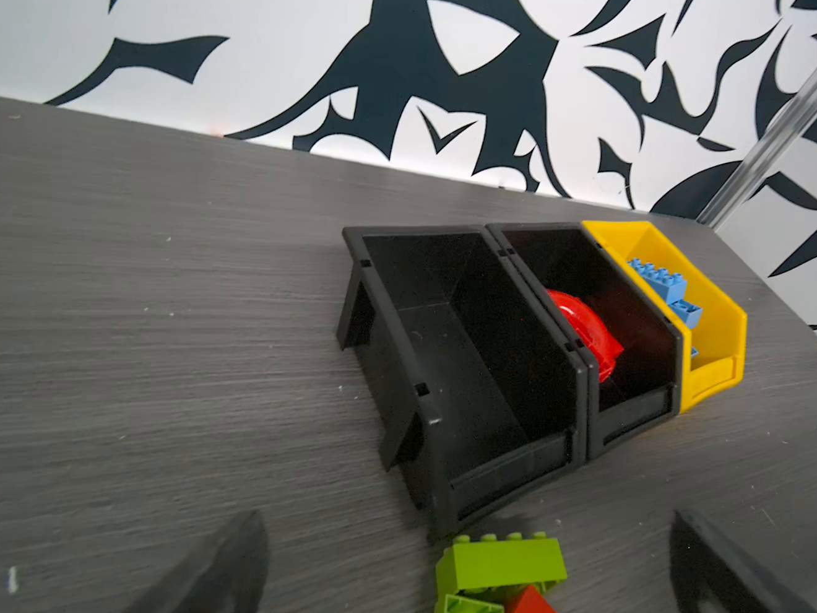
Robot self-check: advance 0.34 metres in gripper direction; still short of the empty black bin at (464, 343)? No.
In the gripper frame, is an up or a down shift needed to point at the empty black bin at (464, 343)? Down.
